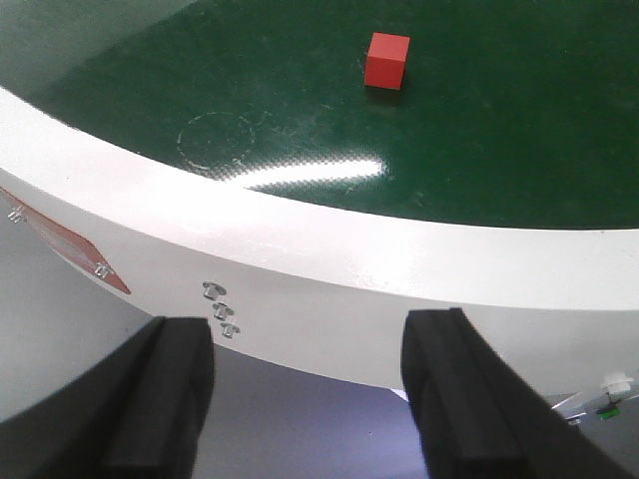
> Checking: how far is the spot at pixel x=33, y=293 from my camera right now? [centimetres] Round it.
From the lens, the spot at pixel x=33, y=293 is about 124 centimetres away.
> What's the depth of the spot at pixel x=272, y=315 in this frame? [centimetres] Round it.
The camera sees the spot at pixel x=272, y=315 at a depth of 40 centimetres.
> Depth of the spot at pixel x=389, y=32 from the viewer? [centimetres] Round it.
The spot at pixel x=389, y=32 appears at a camera distance of 52 centimetres.
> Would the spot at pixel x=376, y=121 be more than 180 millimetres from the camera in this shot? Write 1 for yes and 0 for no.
1
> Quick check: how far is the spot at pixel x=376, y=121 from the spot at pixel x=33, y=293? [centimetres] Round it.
The straight-line distance between the spot at pixel x=376, y=121 and the spot at pixel x=33, y=293 is 113 centimetres.
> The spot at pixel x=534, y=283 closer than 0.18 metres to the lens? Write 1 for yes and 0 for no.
0
